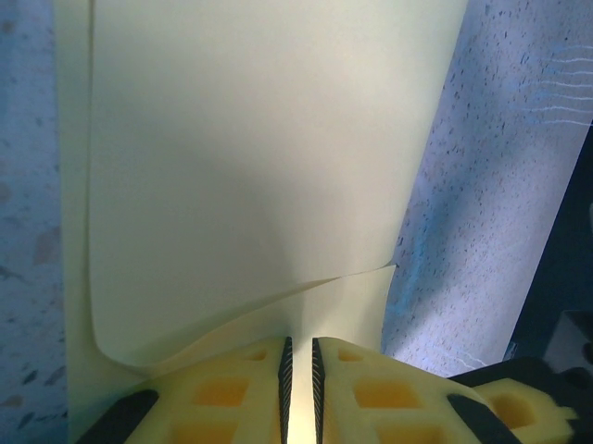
Tell me how far the end effector's fingertips are from the paper @ column 260, row 127. Give it in m. Number only.
0.058
